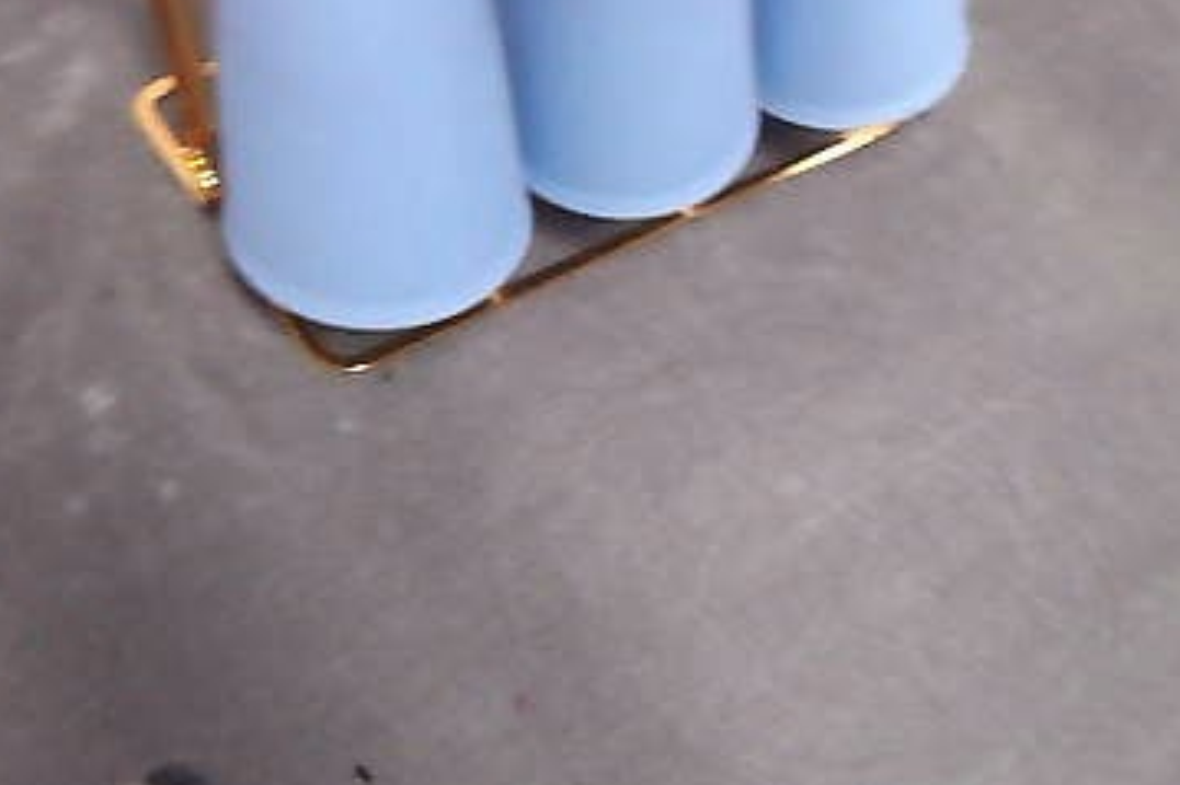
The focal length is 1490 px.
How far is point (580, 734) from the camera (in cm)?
39.8
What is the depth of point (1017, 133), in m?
0.543
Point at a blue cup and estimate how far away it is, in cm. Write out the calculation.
Pixel: (376, 211)
Opposite edges: (219, 76), (501, 64)
Size in the image = sqrt((501 - 219)^2 + (76 - 64)^2) = 282 px
True size ≈ 6.6 cm
Depth = focal length * true size / size in the image = 1490 * 6.6 / 282 = 34.9 cm
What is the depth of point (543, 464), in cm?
43.9
